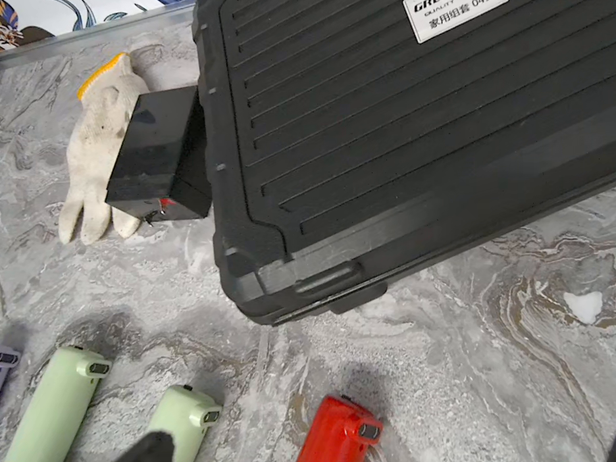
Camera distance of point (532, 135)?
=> It's about 21.1 centimetres away.
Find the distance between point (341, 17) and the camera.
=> It's about 30.4 centimetres away.
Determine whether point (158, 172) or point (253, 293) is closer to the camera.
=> Point (253, 293) is closer to the camera.
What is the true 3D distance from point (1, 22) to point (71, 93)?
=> They're about 21.2 centimetres apart.
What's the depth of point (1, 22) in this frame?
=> 68.5 centimetres from the camera.
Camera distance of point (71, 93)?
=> Its depth is about 57.6 centimetres.
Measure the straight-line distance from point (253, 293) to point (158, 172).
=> They're about 16.1 centimetres apart.
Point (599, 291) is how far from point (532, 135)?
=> 10.3 centimetres
